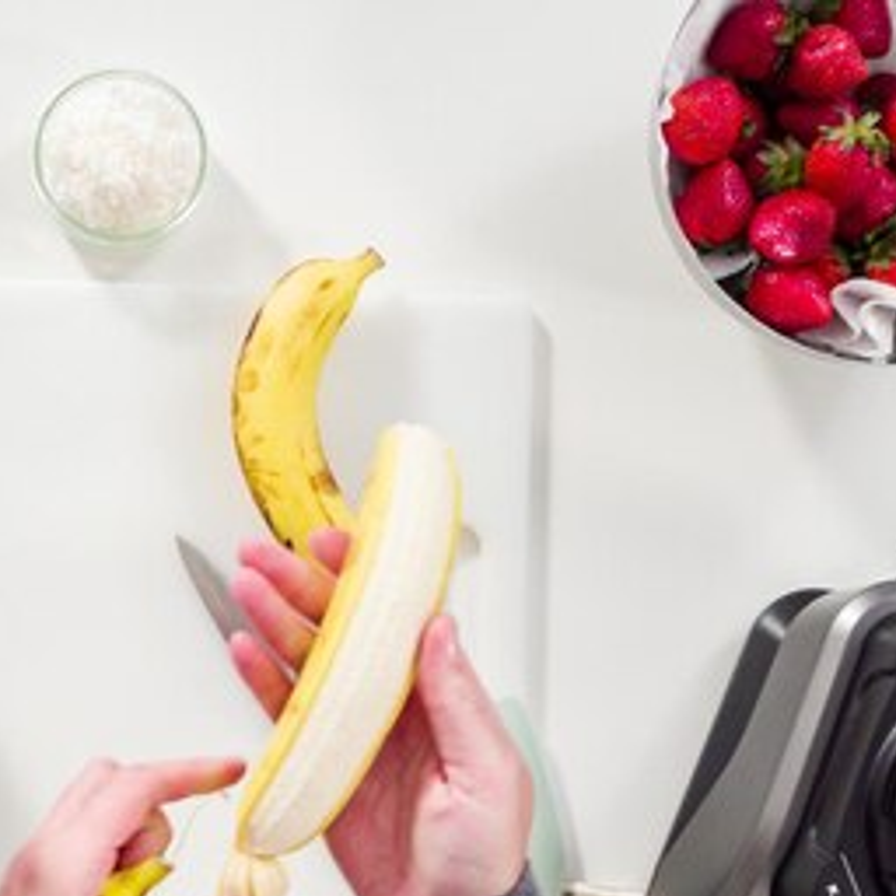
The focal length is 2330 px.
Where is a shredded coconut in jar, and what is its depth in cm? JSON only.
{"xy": [120, 155], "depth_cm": 90.4}
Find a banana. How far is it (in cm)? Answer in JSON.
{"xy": [337, 684], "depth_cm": 77.2}
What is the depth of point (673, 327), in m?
0.944
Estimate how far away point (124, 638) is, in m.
0.931
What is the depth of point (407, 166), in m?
0.939
